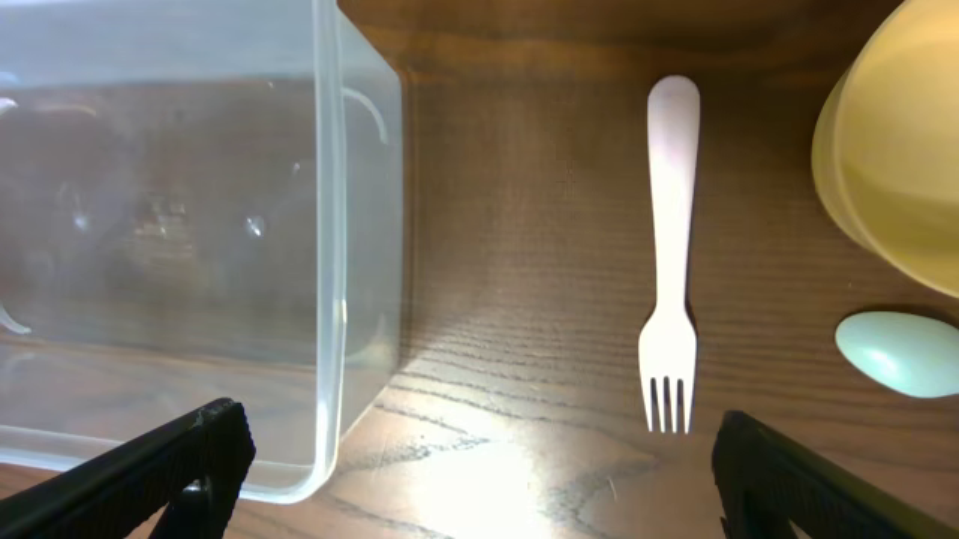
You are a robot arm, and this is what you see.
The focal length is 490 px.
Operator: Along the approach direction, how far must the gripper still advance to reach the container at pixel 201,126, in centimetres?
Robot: 20.7
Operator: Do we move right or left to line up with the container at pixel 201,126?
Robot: left
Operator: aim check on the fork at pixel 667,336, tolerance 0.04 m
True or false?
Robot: False.
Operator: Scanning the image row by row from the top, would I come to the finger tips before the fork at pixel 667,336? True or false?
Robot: False.
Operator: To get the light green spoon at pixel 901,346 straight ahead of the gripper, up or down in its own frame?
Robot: down
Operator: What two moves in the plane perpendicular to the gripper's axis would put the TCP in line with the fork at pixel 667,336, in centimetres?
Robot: 8.9 right, 5.2 down
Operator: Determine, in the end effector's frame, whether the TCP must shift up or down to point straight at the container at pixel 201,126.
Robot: up
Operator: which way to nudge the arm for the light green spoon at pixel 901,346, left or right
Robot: right
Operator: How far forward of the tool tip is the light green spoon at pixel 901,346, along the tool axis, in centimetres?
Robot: 10.1
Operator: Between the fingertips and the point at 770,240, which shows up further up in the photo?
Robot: The point at 770,240.
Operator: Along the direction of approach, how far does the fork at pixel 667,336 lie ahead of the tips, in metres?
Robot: 0.121
